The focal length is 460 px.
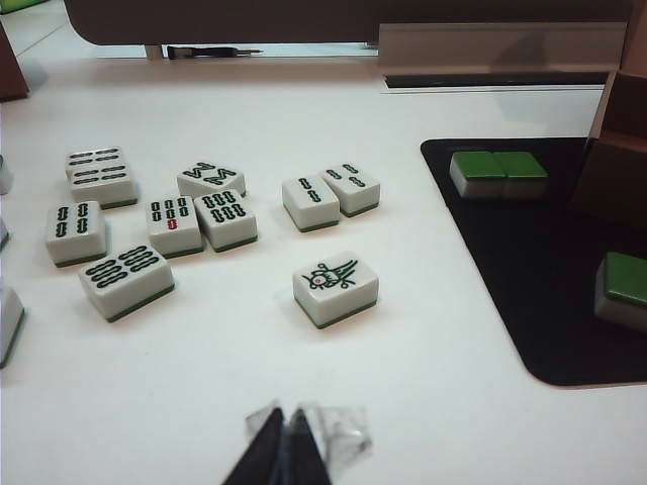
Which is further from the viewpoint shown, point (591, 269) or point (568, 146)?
point (568, 146)

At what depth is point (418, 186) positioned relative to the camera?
1.302 feet

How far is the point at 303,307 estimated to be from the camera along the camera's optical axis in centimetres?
28.1

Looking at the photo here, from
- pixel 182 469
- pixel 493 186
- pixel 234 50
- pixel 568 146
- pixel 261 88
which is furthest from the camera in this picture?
pixel 234 50

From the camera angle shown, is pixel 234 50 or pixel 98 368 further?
pixel 234 50

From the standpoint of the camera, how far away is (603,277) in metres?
0.276

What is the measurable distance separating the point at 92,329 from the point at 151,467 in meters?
0.098

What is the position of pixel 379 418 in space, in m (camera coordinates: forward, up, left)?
(0.223, -0.085, -0.023)

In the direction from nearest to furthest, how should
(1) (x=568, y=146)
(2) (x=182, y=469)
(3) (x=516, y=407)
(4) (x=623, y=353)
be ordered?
(2) (x=182, y=469) → (3) (x=516, y=407) → (4) (x=623, y=353) → (1) (x=568, y=146)

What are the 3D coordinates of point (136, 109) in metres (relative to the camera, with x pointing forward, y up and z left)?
(0.525, 0.153, 0.222)

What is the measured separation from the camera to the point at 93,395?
0.232m

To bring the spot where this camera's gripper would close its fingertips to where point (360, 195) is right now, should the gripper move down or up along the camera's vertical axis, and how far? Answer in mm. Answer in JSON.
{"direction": "up", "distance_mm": 75}

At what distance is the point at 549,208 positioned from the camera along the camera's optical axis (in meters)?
0.367

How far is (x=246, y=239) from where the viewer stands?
328mm

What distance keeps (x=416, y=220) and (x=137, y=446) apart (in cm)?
23.9

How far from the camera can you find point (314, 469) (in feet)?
0.261

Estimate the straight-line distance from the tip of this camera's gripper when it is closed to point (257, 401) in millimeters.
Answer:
144

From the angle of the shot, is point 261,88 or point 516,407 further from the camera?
point 261,88

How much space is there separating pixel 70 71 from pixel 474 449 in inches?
26.61

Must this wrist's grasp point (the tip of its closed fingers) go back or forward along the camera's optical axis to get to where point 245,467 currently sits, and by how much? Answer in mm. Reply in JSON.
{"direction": "back", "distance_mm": 17}

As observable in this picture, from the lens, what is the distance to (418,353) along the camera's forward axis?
25.5cm

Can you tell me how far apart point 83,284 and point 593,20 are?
748mm

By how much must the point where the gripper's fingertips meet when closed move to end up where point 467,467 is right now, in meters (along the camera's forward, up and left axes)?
(0.110, -0.062, -0.069)

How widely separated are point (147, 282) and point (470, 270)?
0.207 meters

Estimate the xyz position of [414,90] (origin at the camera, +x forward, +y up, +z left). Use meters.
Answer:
(0.583, 0.194, -0.105)

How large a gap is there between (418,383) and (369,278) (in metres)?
0.065

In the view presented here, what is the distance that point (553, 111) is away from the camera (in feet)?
1.751
